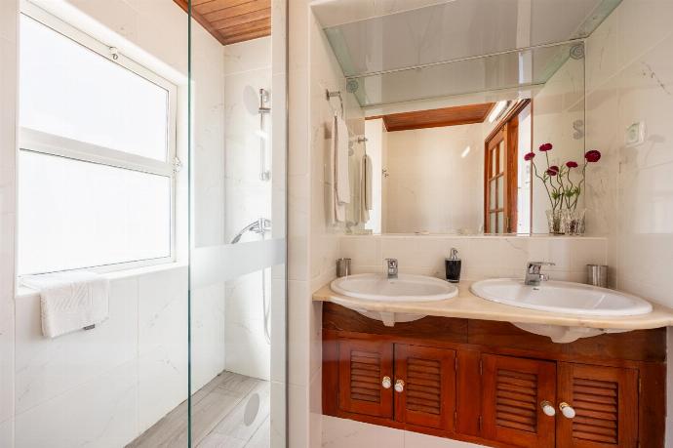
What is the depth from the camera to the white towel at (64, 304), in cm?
118.8
